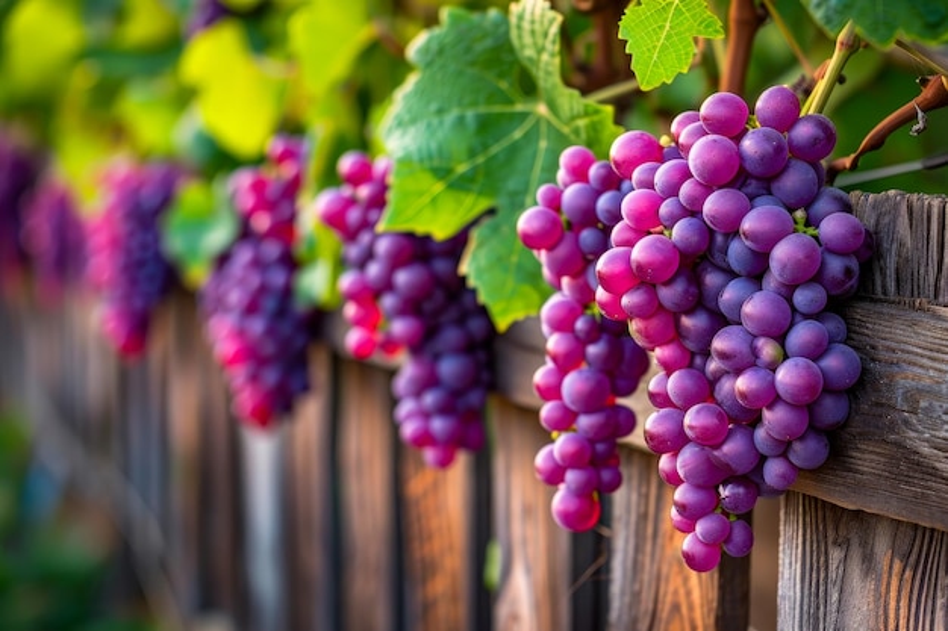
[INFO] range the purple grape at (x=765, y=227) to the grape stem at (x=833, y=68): 8.5 cm
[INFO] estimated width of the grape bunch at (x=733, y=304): 9.8 cm
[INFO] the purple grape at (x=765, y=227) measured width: 2.1 cm
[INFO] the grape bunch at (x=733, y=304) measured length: 18.0 cm
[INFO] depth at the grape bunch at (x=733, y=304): 62.6 cm
